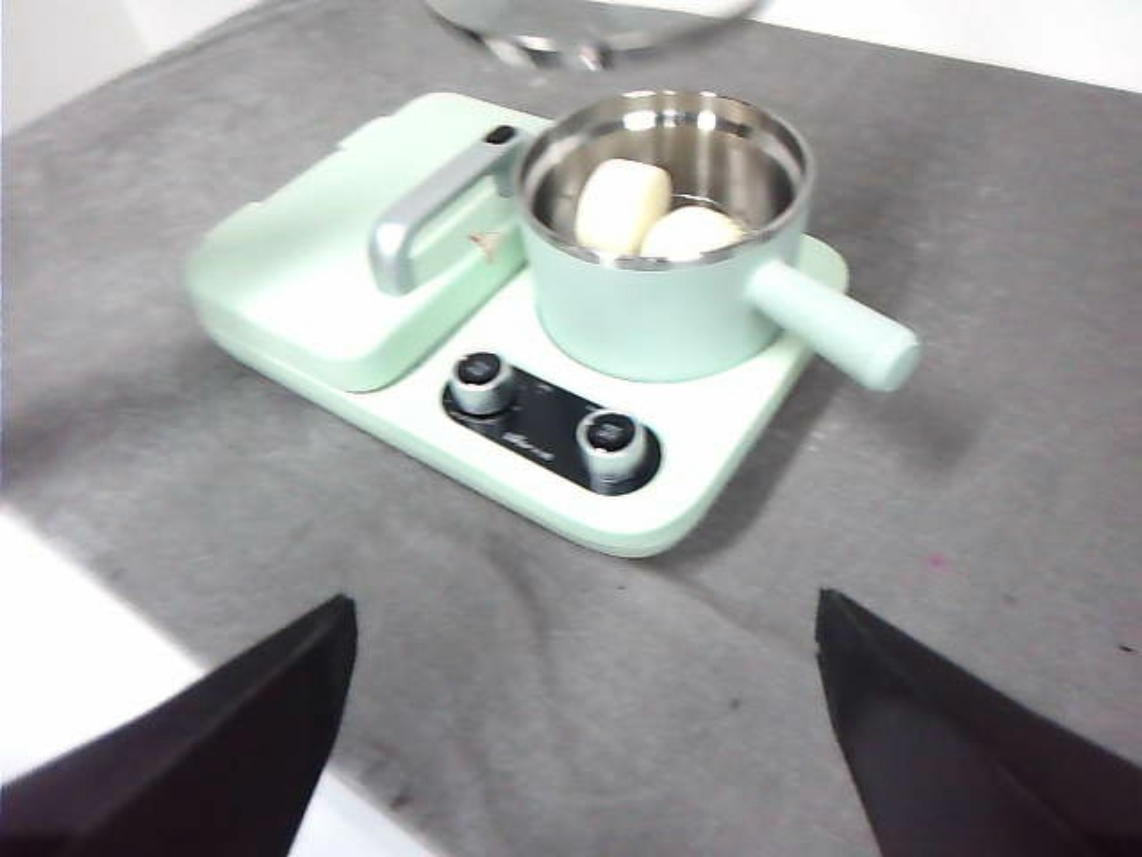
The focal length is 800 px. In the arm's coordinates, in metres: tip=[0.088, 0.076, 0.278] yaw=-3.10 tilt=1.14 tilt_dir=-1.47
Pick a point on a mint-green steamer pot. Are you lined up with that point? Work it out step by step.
Mint-green steamer pot: at (632, 316)
Spot straight below the gripper: below the picture
Gap right in the picture ≈ 0.005 m
Gap up in the picture ≈ 0.260 m
Picture right, in the arm's axes = (cos(yaw), sin(yaw)) = (cos(-3.10), sin(-3.10)) = (-0.999, -0.042)
Picture up, in the arm's axes = (-sin(yaw), cos(yaw)) = (0.042, -0.999)
Move = gap right × picture right + gap up × picture up = 0.005 × (-0.999, -0.042) + 0.260 × (0.042, -0.999) = (0.006, -0.260) m
New position = tip + move = (0.088, 0.076) + (0.006, -0.260) = (0.094, -0.184) m
Length of the move = √(0.006² + (-0.260)²) = 0.260 m
Lined up (within 0.02 m)? 0.260 ≥ 0.02, so no
